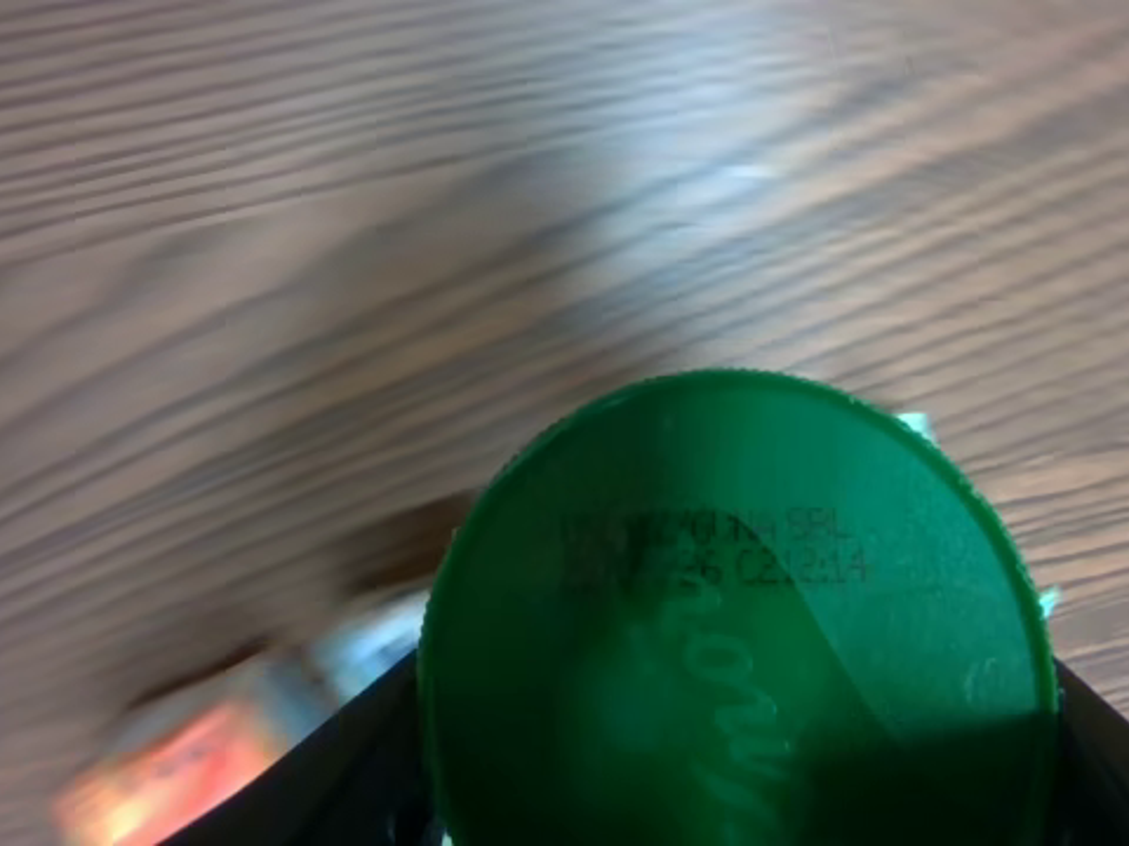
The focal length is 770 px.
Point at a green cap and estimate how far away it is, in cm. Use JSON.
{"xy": [737, 661], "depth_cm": 7.3}
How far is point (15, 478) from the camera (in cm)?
19.7
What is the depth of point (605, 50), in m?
0.193
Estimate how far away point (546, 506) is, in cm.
7.7
